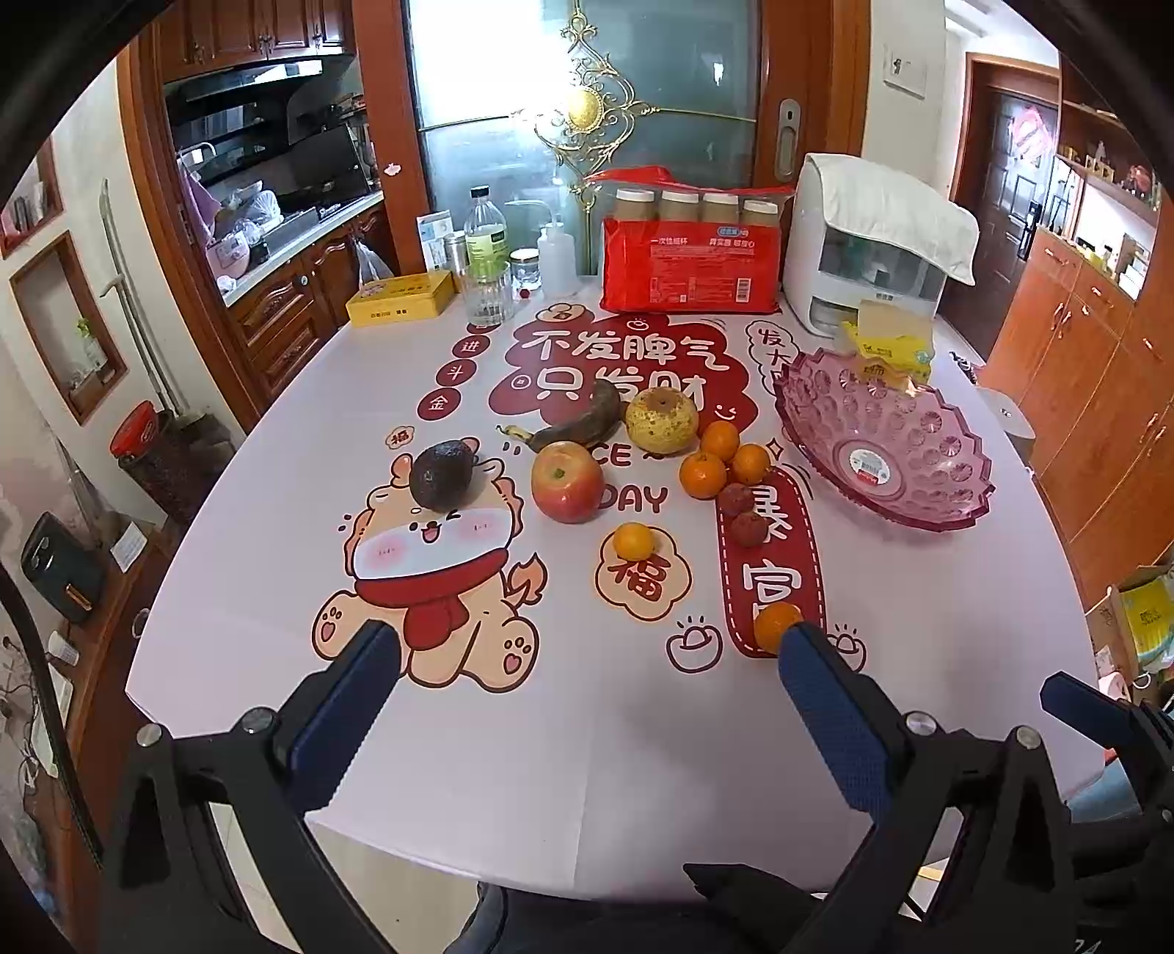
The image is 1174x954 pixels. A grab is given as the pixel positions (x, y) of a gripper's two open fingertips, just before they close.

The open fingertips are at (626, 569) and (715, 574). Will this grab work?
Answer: No

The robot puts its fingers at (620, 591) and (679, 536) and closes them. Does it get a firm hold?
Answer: No

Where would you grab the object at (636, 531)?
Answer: [[631, 519], [633, 583]]

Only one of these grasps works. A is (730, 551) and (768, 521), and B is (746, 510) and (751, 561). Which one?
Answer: A

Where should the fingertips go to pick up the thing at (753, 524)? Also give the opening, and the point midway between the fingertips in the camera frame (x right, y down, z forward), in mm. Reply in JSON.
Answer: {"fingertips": [[715, 546], [778, 522]], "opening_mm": 70, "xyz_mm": [148, 32, 387]}

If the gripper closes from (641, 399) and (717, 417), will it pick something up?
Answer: No

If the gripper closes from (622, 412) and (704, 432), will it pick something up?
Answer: Yes

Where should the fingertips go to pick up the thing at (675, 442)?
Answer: [[623, 415], [702, 432]]

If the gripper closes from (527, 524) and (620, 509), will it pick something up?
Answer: No

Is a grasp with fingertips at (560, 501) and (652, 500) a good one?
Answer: No

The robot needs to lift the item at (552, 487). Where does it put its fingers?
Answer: [[521, 491], [614, 481]]

